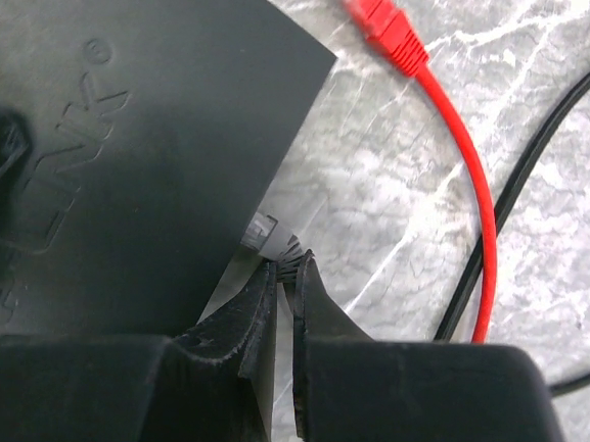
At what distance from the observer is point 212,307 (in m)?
0.15

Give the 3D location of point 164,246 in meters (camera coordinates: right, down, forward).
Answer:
(-0.034, 0.007, 0.105)

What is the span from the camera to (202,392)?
47mm

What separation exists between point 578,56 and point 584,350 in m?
0.18

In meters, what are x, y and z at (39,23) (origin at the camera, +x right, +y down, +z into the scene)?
(-0.053, -0.041, 0.084)

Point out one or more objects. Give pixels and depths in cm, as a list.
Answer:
- pale plug (264, 230): 12.9 cm
- switch (140, 88): 9.5 cm

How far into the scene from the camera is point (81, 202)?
0.10 meters

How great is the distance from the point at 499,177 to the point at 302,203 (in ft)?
0.34

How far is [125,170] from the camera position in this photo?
0.320ft

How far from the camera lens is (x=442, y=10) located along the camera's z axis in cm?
15.8

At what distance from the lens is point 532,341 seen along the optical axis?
9.13 inches

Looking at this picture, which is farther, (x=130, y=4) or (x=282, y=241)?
(x=282, y=241)

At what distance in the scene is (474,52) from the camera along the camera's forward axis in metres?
0.17

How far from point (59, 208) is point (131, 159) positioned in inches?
0.77

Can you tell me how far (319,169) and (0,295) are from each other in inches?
4.08

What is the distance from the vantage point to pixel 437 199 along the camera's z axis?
0.585 feet

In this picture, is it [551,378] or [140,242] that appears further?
[551,378]
